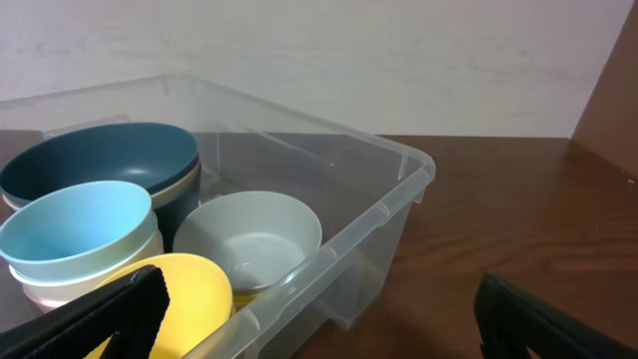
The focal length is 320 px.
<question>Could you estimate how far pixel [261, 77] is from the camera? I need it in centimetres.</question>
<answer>55.5 cm</answer>
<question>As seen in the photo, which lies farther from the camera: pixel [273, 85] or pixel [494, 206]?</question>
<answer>pixel [273, 85]</answer>
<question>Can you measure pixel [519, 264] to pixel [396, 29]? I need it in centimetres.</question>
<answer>38.6 cm</answer>
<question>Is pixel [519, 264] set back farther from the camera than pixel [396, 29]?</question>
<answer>nope</answer>
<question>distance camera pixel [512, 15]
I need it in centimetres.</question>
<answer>51.1 cm</answer>
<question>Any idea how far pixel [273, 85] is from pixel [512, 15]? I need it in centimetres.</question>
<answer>40.3 cm</answer>
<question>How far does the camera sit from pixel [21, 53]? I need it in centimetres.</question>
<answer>53.4 cm</answer>
